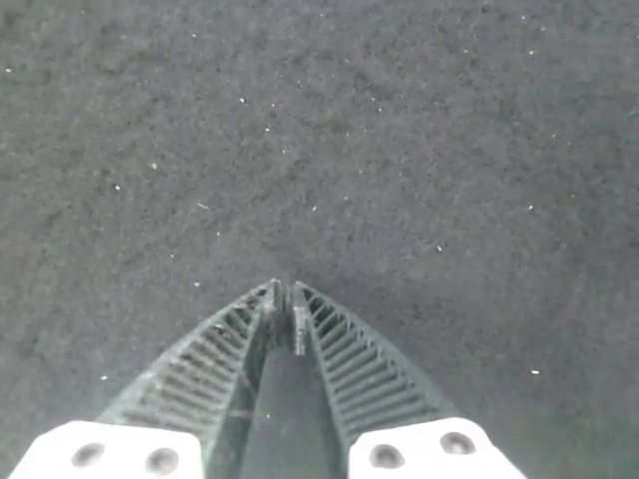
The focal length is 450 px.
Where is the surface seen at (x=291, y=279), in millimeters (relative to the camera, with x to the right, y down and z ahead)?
(-7, 14, 141)

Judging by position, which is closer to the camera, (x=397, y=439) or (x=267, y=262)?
(x=397, y=439)

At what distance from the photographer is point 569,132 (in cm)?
14.6

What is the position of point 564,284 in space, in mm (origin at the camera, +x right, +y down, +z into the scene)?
(79, 16, 143)

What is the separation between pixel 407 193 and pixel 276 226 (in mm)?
43

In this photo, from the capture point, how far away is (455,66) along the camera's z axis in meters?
0.146

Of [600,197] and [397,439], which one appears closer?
[397,439]

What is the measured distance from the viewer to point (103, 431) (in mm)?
75

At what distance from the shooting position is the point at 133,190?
0.462 feet

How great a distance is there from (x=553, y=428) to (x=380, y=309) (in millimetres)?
65

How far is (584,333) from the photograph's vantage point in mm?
143

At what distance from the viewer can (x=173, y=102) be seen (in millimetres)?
143

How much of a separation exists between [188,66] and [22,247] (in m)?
0.076

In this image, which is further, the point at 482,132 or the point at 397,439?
the point at 482,132

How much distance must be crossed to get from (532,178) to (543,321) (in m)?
0.046

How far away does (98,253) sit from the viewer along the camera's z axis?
140 mm

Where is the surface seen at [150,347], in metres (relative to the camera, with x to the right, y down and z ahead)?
(-0.050, 0.035, 0.139)

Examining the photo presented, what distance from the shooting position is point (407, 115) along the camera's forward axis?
0.474ft

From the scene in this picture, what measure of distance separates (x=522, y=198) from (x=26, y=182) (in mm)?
155

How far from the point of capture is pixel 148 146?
0.142 meters

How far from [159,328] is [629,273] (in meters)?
0.149
